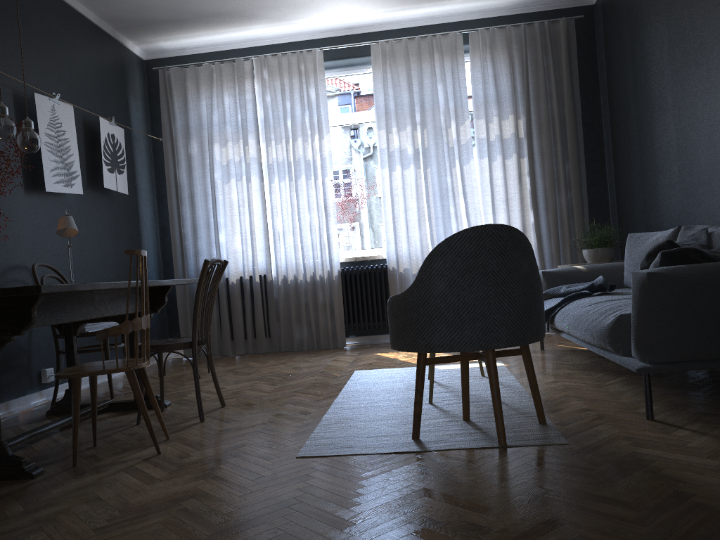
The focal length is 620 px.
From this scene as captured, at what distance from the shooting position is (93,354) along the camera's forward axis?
4.78 meters

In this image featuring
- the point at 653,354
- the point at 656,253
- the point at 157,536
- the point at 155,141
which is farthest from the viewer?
the point at 155,141

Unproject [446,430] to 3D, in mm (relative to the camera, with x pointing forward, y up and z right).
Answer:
(2546, -615, 355)

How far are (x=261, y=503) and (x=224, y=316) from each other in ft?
13.6

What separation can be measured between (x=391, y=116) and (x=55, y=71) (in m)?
2.78

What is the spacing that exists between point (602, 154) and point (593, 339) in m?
3.31

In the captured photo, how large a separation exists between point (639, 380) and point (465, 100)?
129 inches

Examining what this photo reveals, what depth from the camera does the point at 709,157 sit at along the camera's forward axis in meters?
3.69

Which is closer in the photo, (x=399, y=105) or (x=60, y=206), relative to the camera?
(x=60, y=206)

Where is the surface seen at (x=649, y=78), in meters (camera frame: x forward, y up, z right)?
(4.52, 1.46, 2.10)

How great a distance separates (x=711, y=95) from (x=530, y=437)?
8.22 ft

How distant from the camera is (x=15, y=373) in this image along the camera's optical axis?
387 cm

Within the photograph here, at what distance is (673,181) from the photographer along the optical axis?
4.23 metres

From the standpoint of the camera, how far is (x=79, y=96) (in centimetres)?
488

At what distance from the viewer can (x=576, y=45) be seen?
5704 mm

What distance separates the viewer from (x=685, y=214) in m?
4.09

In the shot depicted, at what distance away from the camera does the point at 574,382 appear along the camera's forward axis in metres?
3.33

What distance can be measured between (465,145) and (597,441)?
3.82 meters

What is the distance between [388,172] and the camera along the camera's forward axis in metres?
5.73

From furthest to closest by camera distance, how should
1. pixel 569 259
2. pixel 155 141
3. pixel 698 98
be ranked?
1. pixel 155 141
2. pixel 569 259
3. pixel 698 98

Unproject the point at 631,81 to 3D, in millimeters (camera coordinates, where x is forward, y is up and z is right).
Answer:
(4882, 1551, 2128)

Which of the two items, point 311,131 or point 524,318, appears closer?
point 524,318
